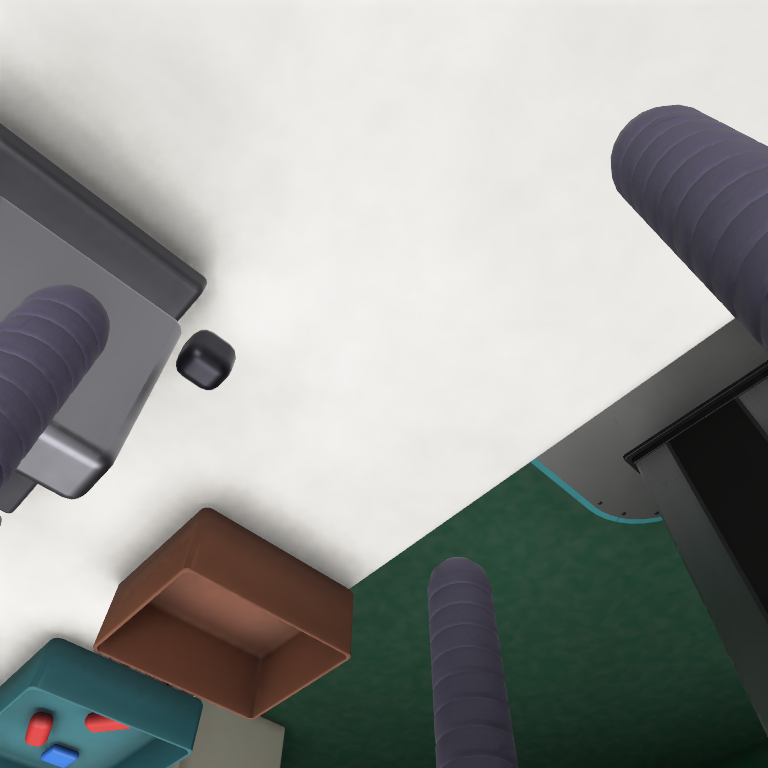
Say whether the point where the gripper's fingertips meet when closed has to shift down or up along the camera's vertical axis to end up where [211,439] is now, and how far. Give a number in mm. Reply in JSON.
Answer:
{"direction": "down", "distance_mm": 38}

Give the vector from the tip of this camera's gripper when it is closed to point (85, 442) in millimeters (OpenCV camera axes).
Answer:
(-97, 22, 62)

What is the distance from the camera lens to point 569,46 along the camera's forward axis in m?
0.279

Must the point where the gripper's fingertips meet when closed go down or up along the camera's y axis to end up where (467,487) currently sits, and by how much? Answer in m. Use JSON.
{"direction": "down", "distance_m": 0.073}

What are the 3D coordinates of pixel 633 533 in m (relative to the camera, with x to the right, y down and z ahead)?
(0.605, 0.363, 1.539)

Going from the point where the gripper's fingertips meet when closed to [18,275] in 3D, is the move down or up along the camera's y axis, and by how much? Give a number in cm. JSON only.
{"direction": "up", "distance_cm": 3.6}

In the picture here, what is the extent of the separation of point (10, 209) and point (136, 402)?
9.3cm

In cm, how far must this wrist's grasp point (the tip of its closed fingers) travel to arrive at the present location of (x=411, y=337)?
22.4

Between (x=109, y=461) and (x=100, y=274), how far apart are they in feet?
0.299

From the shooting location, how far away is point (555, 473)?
42.55 inches

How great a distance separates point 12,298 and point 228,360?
77 millimetres

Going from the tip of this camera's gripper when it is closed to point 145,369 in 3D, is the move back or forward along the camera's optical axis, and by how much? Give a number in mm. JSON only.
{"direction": "forward", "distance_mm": 102}

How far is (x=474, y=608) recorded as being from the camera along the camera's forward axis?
0.155 m

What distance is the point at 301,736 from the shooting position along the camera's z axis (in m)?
2.088

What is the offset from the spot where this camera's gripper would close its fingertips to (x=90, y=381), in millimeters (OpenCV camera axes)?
(-103, 2, 79)

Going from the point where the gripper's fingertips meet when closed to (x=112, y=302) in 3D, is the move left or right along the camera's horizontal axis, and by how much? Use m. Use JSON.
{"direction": "left", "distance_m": 0.110}

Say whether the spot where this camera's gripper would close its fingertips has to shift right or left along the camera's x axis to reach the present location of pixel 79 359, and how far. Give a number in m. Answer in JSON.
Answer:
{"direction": "left", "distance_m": 0.057}

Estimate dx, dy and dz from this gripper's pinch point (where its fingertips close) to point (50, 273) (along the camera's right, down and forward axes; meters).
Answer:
(-0.127, -0.039, 0.098)

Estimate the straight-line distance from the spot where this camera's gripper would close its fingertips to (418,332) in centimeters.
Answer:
22.2

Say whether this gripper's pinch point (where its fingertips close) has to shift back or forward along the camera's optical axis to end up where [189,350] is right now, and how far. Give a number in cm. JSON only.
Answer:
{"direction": "forward", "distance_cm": 10.4}
